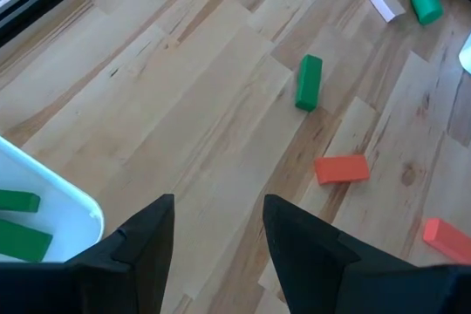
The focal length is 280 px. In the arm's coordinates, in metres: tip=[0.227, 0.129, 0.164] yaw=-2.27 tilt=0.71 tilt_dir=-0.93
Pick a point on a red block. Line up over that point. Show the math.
Red block: at (445, 238)
Spot straight below the gripper: (173, 240)
Offset right in the image ≈ 0.315 m
Offset up in the image ≈ 0.003 m
Image right, in the arm's axes = (cos(yaw), sin(yaw)) = (cos(-2.27), sin(-2.27)) = (-0.644, -0.765)
Image up, in the arm's axes = (-sin(yaw), cos(yaw)) = (0.765, -0.644)
Move = offset right · image right + offset up · image up = 0.315 · (-0.644, -0.765) + 0.003 · (0.765, -0.644) = (-0.201, -0.243) m
Goal = tip + move = (0.227, 0.129) + (-0.201, -0.243) = (0.026, -0.114) m
Distance to move = √((-0.201)² + (-0.243)²) = 0.315 m
Already lined up (within 0.02 m)? 0.315 ≥ 0.02, so no
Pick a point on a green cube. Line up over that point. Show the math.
Green cube: at (311, 64)
Spot straight below the gripper: (173, 240)
Offset right in the image ≈ 0.174 m
Offset up in the image ≈ 0.222 m
Image right, in the arm's axes = (cos(yaw), sin(yaw)) = (cos(-2.27), sin(-2.27)) = (-0.644, -0.765)
Image up, in the arm's axes = (-sin(yaw), cos(yaw)) = (0.765, -0.644)
Move = offset right · image right + offset up · image up = 0.174 · (-0.644, -0.765) + 0.222 · (0.765, -0.644) = (0.058, -0.276) m
Goal = tip + move = (0.227, 0.129) + (0.058, -0.276) = (0.285, -0.147) m
Distance to move = √(0.058² + (-0.276)²) = 0.282 m
Already lined up (within 0.02 m)? 0.282 ≥ 0.02, so no
